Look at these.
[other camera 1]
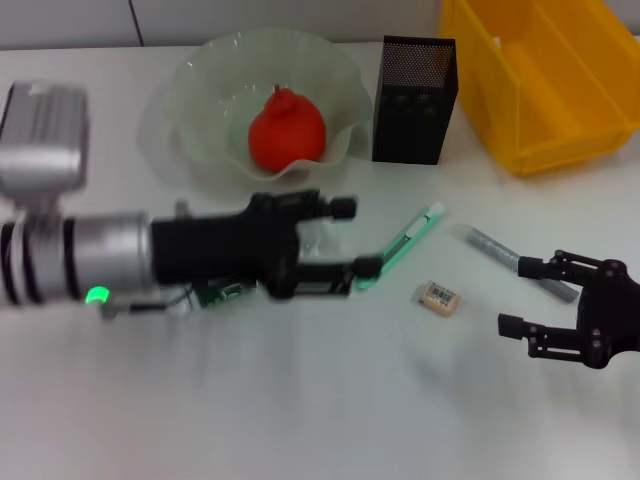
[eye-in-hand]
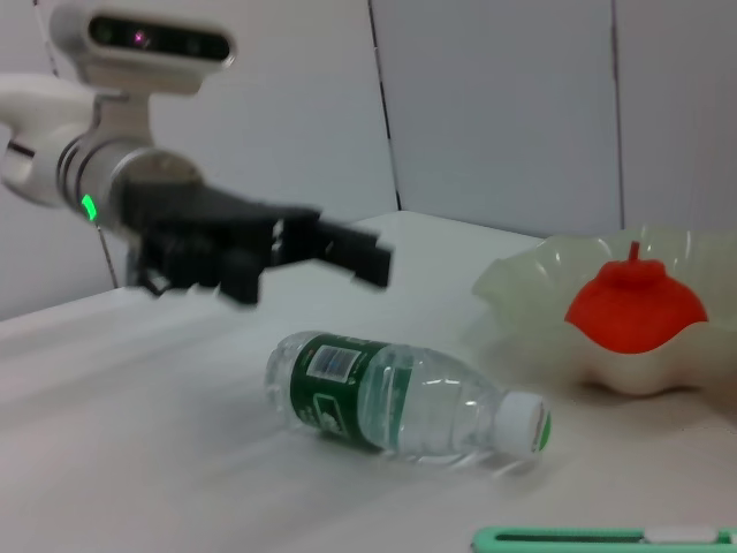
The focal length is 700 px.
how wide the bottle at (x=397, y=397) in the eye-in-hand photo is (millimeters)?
62 mm
